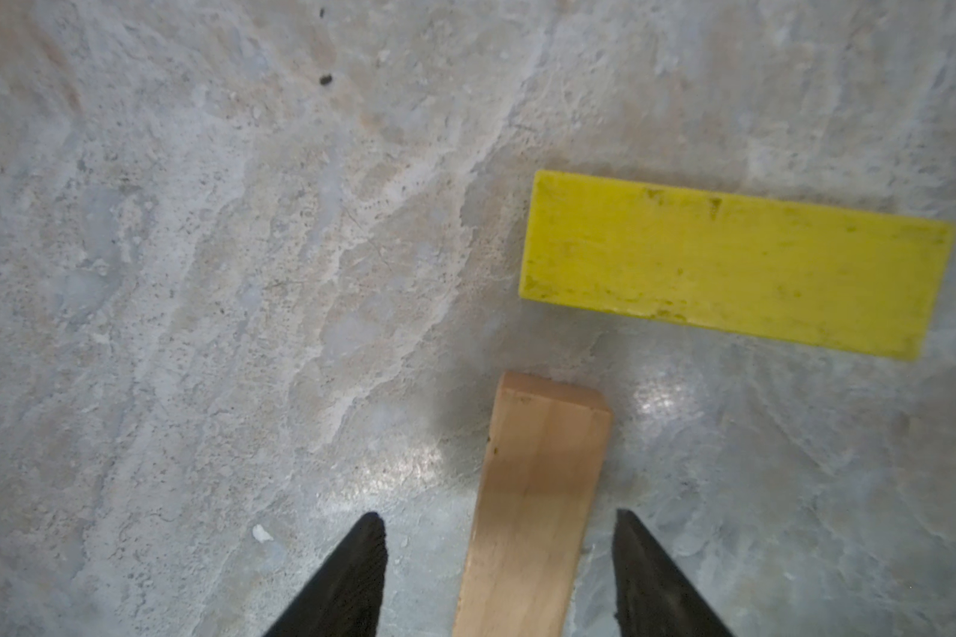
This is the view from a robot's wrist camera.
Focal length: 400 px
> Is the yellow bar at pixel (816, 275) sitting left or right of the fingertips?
right
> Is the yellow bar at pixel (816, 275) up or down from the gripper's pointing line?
up
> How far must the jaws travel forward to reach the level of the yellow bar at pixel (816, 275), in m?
0.022 m
